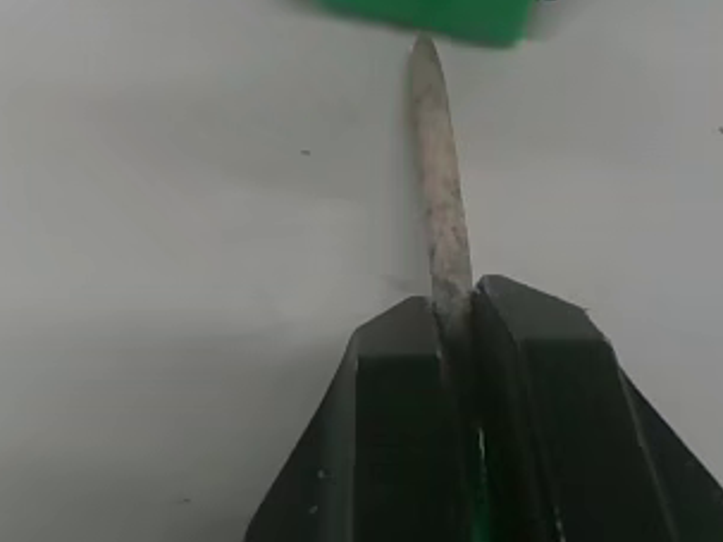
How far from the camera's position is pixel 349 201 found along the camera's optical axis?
0.12 m

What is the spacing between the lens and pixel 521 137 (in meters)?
0.12

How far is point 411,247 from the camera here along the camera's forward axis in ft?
0.38

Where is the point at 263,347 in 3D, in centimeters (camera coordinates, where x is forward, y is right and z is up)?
(11.4, -1.2, -0.9)

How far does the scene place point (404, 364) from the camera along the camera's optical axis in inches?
3.00

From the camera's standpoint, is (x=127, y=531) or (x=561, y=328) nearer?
(x=561, y=328)

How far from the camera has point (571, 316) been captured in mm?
85

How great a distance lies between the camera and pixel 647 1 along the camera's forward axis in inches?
4.90

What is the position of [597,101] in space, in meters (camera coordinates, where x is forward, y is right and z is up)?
(0.121, 0.031, 0.022)

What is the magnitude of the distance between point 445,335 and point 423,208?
2.1 cm

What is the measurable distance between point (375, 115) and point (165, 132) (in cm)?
2.7

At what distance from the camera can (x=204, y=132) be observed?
0.12 meters

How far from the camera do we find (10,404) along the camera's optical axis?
0.11m

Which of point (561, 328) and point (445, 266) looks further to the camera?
point (445, 266)

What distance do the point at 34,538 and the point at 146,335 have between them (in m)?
0.03

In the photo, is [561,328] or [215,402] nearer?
[561,328]

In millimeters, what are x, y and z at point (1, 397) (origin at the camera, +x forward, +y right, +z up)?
(114, -43, -15)

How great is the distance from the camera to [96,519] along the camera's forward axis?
0.364 ft

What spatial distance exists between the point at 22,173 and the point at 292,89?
36 mm

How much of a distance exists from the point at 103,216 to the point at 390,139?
0.04 metres
